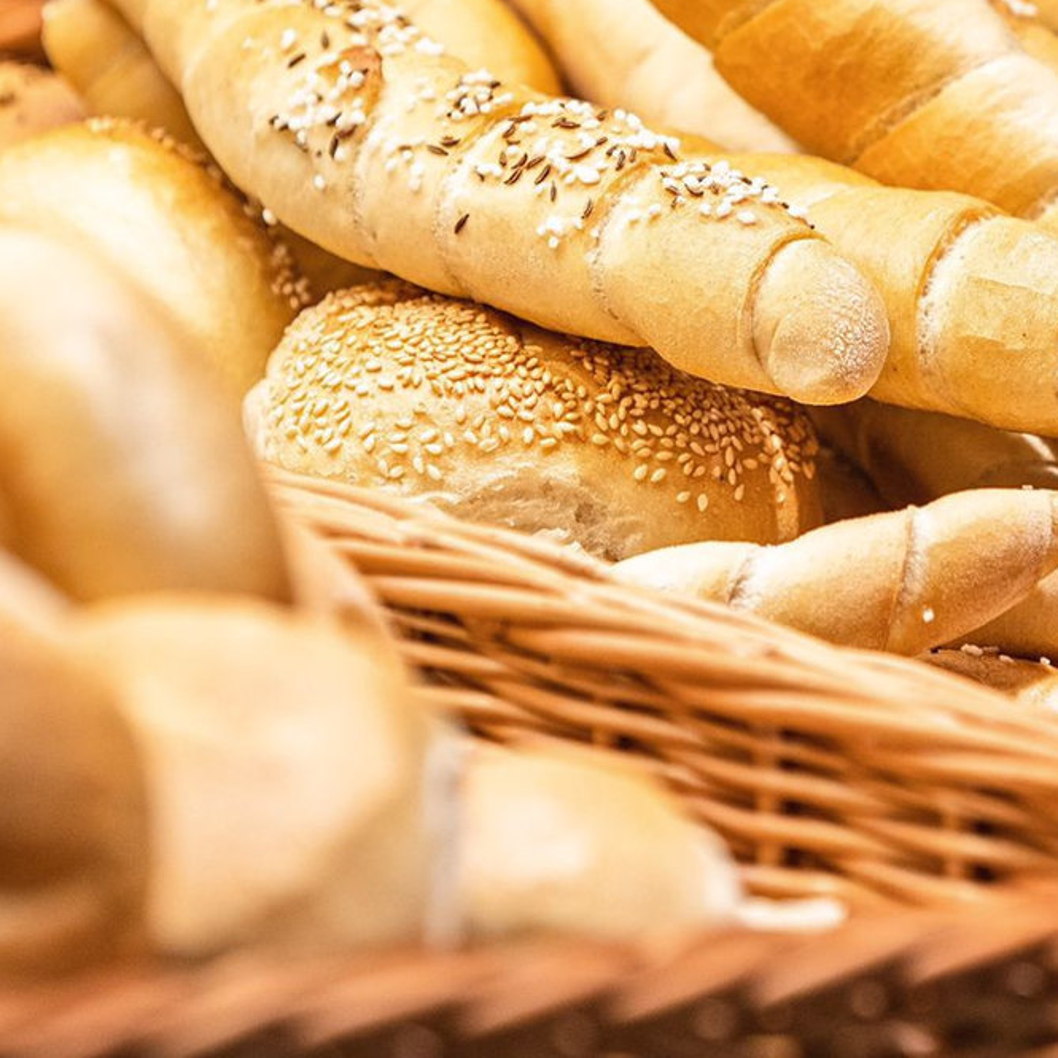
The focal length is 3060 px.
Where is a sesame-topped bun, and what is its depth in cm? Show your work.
Position in the image: (525, 428)
Edge pixels: (274, 371), (807, 486)
Apparent size = √((807 - 274)² + (486 - 371)²) = 545 px
True size ≈ 7.5 cm
Distance from the camera = focal length × true size / apparent size = 3060 × 7.5 / 545 = 42.1 cm
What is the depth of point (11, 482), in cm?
27.7
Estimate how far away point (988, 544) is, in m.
0.391
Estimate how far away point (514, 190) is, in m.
0.430
